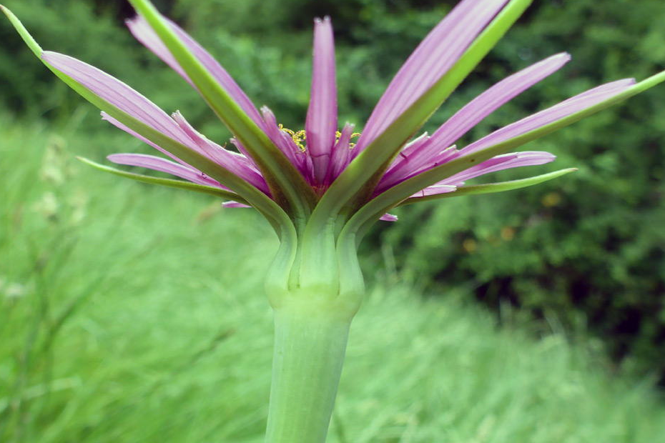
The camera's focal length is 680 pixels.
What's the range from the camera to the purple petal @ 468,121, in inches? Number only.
2.2
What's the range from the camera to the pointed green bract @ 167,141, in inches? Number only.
2.0
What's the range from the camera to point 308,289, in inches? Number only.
2.0
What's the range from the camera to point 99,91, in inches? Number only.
2.0
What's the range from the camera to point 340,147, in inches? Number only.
2.3
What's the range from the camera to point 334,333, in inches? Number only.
2.0
